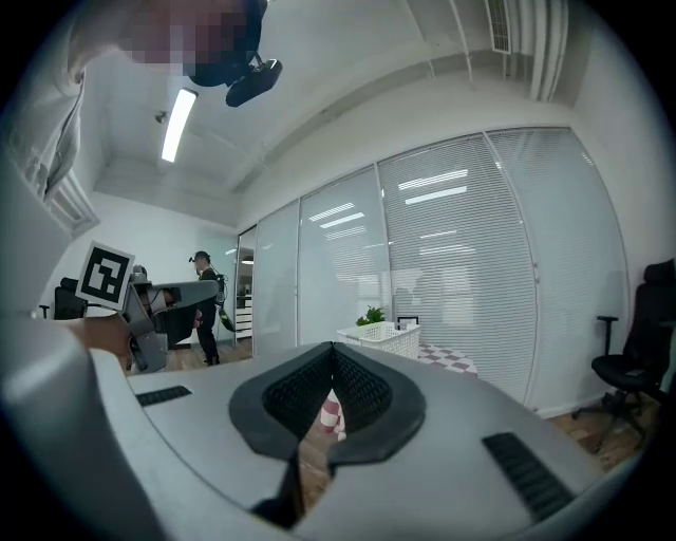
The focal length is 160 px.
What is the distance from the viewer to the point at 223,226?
2980 millimetres

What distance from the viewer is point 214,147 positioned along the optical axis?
197.5 centimetres

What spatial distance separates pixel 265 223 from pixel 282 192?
0.580m

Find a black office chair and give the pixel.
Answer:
[633, 360]

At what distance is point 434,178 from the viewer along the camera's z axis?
1.131m

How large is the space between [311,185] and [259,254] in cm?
137.7

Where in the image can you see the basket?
[388,336]

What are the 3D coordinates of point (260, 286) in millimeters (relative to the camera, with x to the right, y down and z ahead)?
(-1206, 306, 2333)

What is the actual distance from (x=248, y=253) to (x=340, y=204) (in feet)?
8.006

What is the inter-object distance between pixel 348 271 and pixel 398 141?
145.4 cm

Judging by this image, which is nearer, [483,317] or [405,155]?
[483,317]

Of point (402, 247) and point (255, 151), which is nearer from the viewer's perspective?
point (402, 247)

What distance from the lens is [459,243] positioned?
99.4cm

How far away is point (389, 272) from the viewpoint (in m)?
1.272

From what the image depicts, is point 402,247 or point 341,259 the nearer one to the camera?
point 402,247

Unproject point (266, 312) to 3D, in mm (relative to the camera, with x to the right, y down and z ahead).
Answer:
(-1035, 656, 2166)

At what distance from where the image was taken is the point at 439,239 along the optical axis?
1.080 m

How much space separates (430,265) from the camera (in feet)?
3.623

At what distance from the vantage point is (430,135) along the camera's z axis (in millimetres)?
1150
